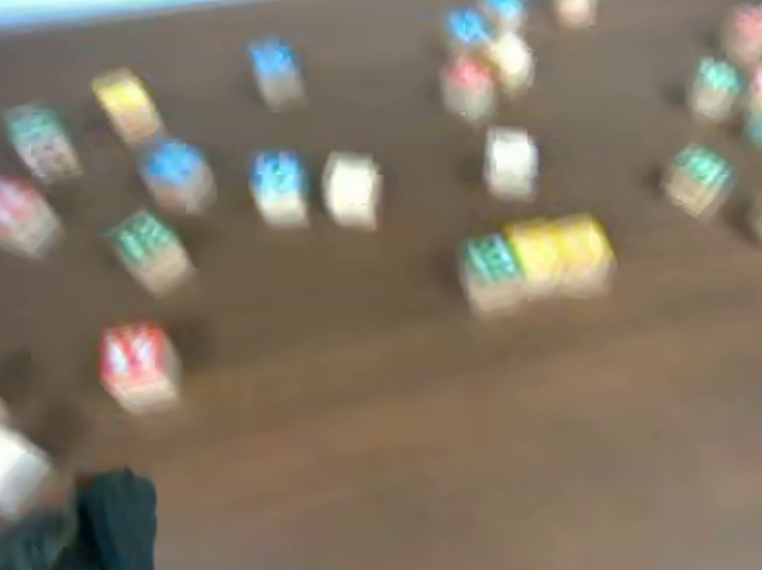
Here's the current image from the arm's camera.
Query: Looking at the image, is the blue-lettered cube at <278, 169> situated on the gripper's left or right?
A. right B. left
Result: B
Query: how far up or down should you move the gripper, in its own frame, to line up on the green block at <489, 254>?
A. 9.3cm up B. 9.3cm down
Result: B
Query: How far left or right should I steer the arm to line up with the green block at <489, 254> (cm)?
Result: 1.5cm right.
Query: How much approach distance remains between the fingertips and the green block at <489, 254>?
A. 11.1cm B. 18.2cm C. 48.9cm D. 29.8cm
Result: D
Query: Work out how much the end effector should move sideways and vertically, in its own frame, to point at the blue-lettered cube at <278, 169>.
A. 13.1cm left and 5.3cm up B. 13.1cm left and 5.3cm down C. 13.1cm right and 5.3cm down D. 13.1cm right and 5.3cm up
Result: B
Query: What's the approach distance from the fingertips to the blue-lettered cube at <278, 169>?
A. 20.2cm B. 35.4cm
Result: B
